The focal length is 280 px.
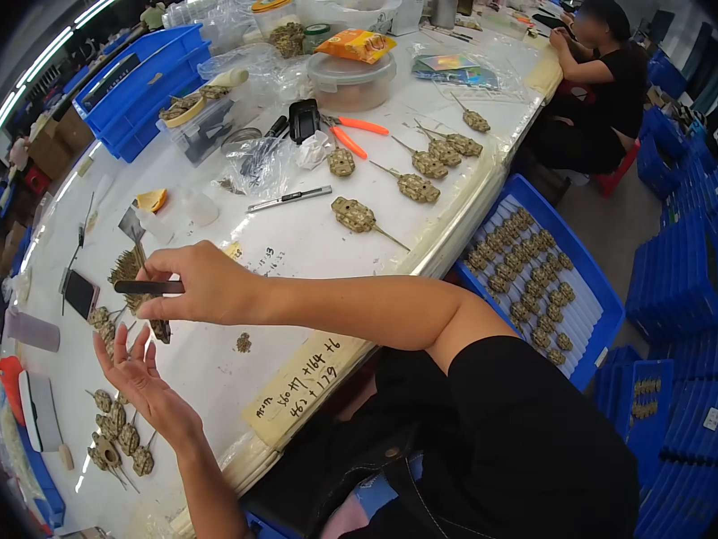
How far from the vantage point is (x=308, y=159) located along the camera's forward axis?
393 mm

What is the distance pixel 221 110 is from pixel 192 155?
0.12 meters

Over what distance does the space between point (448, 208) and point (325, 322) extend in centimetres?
24.6

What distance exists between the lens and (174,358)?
318 mm

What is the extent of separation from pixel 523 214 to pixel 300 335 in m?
0.70

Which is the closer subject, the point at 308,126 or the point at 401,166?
the point at 401,166

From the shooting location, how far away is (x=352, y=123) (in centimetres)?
43.5

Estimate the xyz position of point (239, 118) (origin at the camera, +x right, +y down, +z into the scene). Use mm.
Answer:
(-235, -292, 440)

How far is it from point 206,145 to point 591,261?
998mm

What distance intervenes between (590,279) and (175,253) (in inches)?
36.66

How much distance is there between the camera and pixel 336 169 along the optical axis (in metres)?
0.39

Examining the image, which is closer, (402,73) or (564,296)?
(402,73)

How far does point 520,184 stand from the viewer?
0.68m

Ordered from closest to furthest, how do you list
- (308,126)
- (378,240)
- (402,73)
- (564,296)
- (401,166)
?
(378,240), (401,166), (308,126), (402,73), (564,296)

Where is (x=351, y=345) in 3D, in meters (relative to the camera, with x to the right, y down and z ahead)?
(-0.009, 0.089, 0.313)

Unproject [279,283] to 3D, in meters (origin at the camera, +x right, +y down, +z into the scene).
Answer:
(-0.063, 0.011, 0.211)

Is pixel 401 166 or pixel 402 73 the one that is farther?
pixel 402 73

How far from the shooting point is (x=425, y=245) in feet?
1.13

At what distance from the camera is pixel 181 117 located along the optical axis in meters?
0.36

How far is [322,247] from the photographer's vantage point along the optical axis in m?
0.36

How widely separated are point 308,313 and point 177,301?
0.11 meters

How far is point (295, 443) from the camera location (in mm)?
428

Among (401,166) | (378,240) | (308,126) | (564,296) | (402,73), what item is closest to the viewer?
(378,240)
